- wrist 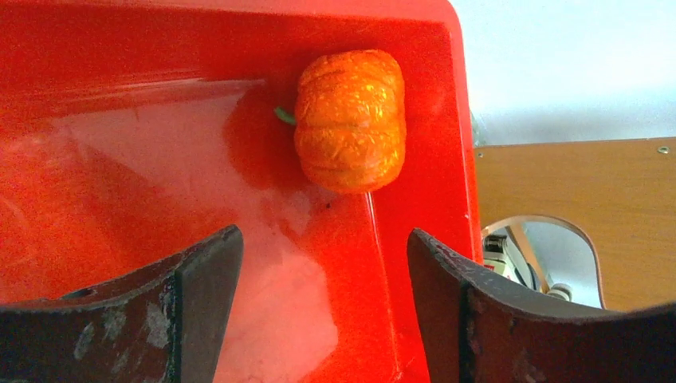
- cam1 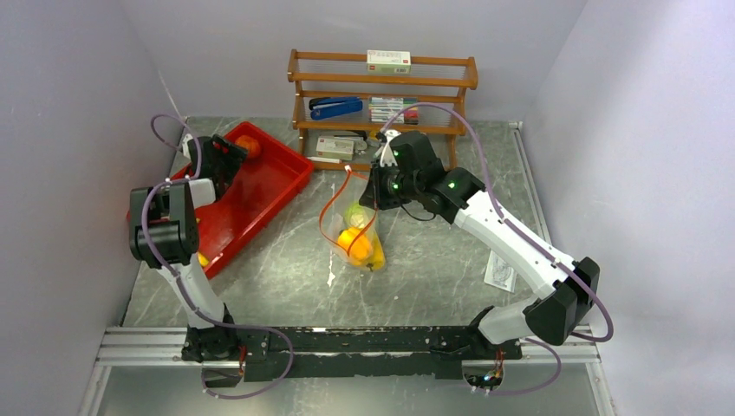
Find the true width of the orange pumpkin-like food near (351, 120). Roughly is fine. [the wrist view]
5 cm.

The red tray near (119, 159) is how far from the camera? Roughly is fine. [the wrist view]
14 cm.

